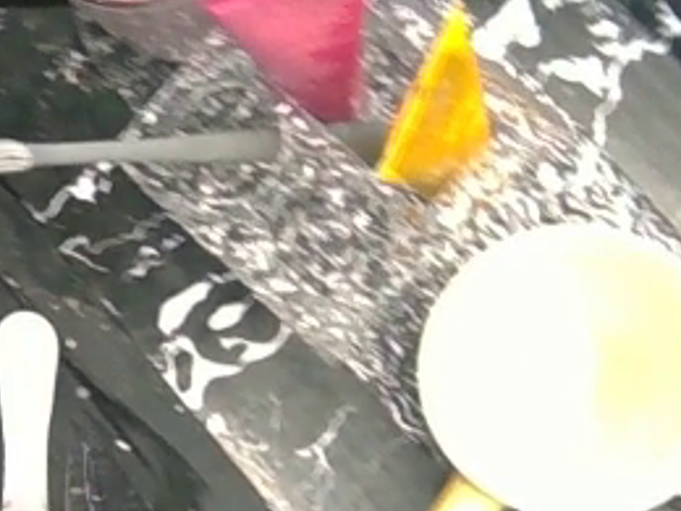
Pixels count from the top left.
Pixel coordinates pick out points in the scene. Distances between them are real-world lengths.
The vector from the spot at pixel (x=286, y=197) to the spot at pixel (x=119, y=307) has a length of 80 millimetres.
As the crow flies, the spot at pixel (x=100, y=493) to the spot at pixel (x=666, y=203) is 354 millimetres.
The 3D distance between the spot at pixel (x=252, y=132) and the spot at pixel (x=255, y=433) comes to 129 millimetres.
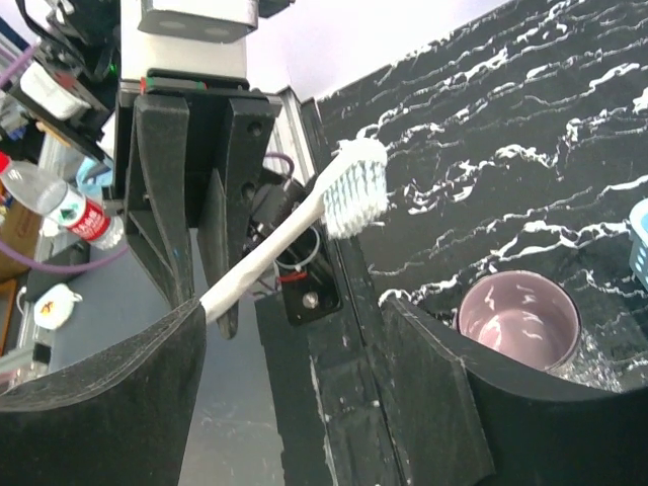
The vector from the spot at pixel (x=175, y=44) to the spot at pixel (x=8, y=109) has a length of 1140 millimetres.
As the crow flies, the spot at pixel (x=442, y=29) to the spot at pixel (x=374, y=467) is 608 millimetres.
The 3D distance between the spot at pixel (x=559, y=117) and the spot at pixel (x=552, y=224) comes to 143 millimetres.
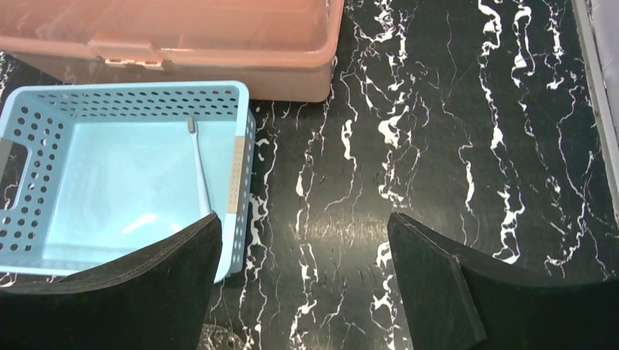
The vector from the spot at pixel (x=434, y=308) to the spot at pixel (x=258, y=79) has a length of 311 millimetres.
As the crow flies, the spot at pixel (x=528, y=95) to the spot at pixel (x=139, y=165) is 502 millimetres.
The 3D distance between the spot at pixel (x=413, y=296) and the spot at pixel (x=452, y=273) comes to 37 millimetres.
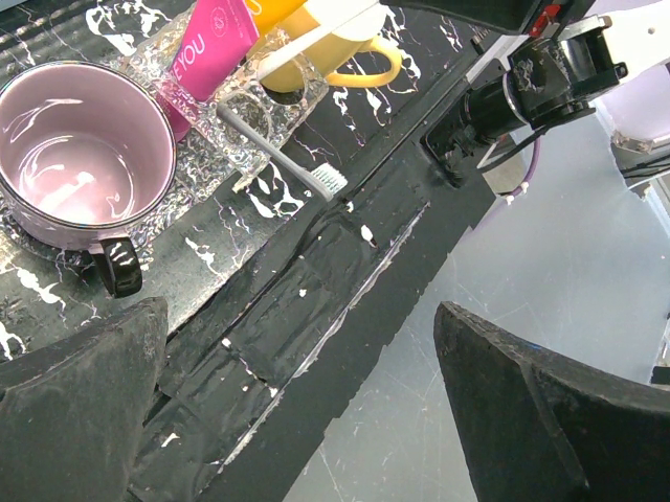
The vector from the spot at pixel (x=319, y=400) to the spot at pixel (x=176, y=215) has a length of 185 millimetres.
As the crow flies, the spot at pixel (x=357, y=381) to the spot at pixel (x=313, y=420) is 53 millimetres.
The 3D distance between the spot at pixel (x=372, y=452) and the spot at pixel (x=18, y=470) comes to 356 millimetres.
